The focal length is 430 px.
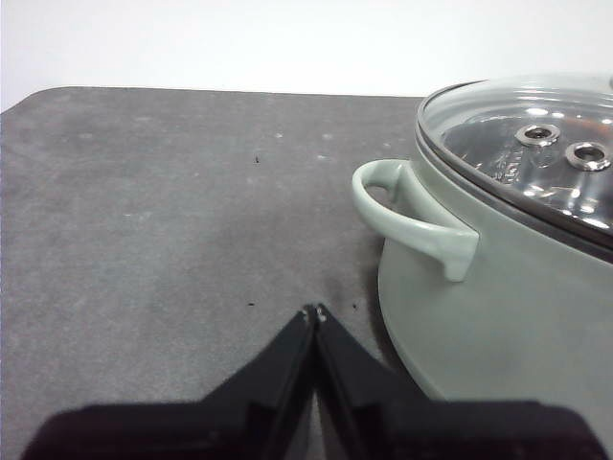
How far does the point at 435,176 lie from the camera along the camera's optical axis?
200 mm

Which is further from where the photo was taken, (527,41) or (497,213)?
(527,41)

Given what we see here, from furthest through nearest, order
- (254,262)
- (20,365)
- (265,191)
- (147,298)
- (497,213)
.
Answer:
(265,191) → (254,262) → (147,298) → (20,365) → (497,213)

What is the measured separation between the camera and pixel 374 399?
0.079 metres

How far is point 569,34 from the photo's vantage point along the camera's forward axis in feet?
2.319

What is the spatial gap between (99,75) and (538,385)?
758 mm

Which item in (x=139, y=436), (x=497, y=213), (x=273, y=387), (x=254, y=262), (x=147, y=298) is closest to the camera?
(x=139, y=436)

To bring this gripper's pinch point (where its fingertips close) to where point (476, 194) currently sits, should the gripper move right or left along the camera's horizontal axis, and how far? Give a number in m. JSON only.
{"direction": "right", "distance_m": 0.066}

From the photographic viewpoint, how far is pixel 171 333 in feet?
0.938

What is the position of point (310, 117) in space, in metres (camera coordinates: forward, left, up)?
(0.649, 0.004, 0.169)

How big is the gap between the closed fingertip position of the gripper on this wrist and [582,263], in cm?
9.4

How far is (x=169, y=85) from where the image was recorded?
724 mm

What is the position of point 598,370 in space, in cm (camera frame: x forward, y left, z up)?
(15.9, -10.3, -5.1)

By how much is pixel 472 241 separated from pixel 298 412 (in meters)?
0.110

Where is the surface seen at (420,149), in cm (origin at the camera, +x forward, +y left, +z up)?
(21.9, -5.3, 4.1)

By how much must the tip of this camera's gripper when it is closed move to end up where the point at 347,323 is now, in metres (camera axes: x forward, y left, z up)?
(0.169, -0.023, -0.038)

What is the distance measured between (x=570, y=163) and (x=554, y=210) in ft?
0.500

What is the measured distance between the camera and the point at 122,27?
0.671 metres

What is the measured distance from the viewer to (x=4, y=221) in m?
0.383

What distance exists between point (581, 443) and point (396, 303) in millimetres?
199

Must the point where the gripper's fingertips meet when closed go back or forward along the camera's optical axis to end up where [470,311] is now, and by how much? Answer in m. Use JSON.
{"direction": "forward", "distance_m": 0.058}

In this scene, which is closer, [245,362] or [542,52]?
[245,362]

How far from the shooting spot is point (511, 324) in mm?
177

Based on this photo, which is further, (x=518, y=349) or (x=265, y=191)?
(x=265, y=191)

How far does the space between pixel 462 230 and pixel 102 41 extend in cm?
70.0

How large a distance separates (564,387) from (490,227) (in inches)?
2.68

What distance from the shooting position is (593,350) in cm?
15.7
